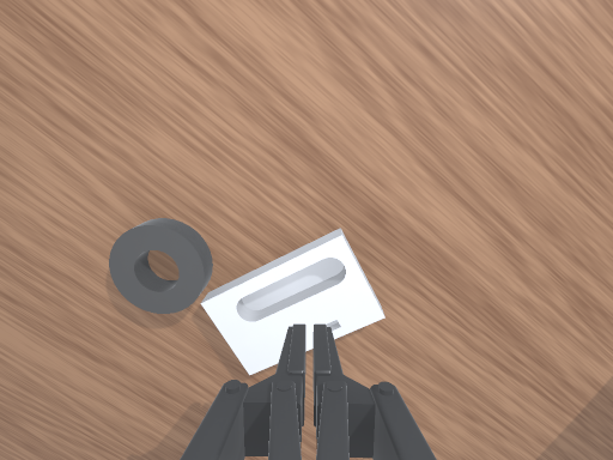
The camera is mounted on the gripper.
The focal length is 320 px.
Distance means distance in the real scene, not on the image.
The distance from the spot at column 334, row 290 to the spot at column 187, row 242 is 11 centimetres.
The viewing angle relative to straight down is 17 deg.
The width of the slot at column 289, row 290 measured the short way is 2 centimetres.
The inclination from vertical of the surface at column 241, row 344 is 90 deg.
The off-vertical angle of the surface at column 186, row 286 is 90 deg.
